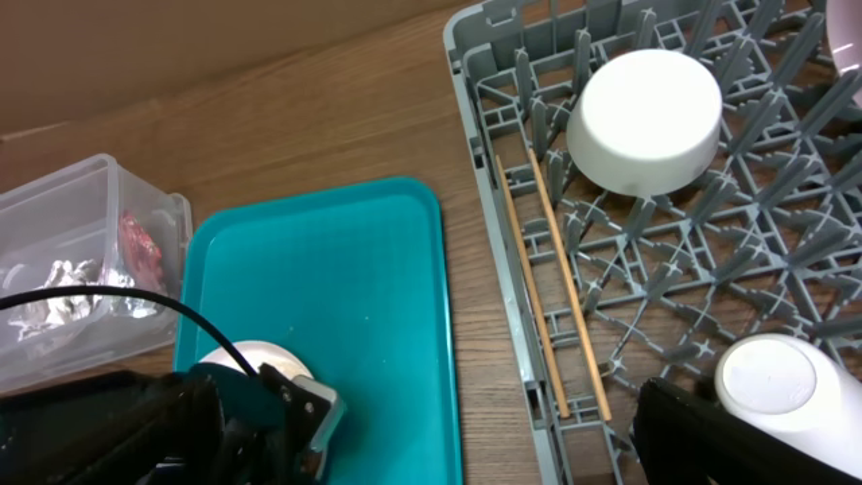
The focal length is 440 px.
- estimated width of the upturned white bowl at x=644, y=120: 0.105 m
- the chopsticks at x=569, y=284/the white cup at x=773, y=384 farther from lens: the chopsticks
